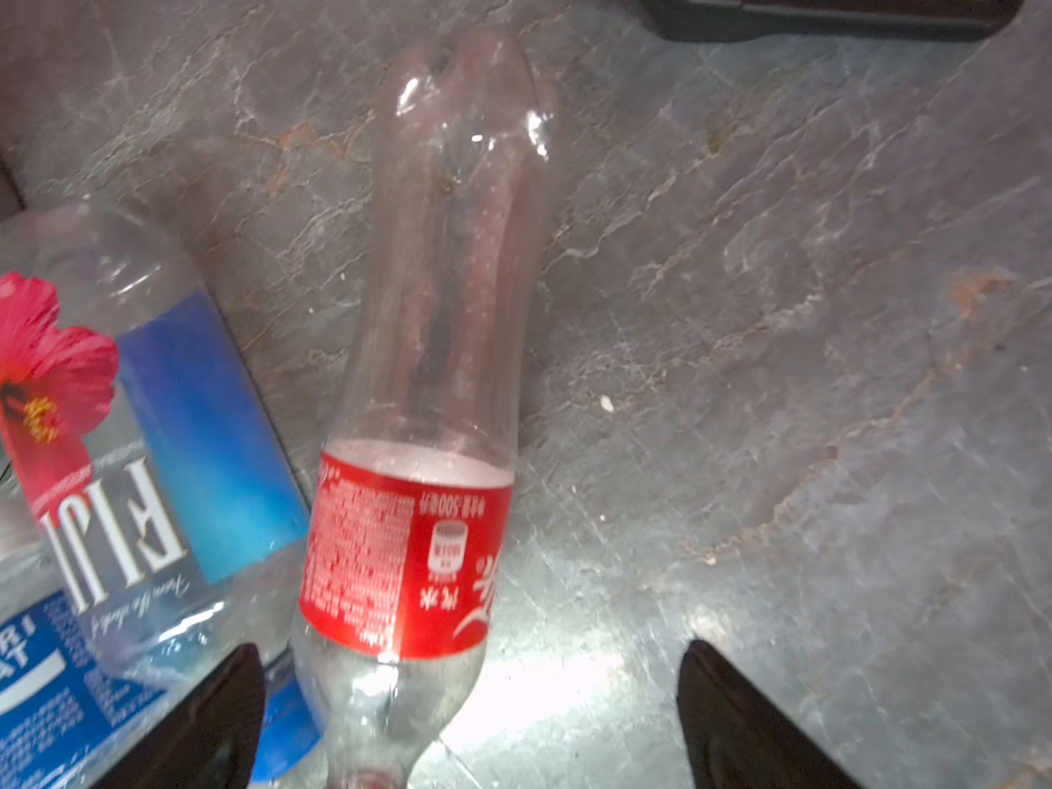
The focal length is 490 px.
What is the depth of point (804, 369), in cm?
17.5
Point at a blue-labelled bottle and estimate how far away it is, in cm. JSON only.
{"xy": [110, 376], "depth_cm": 14.0}
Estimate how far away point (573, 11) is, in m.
0.185
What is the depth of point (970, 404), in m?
0.168
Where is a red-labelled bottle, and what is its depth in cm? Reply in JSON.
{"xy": [413, 496], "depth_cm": 13.0}
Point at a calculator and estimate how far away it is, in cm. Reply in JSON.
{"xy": [701, 6], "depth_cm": 15.7}
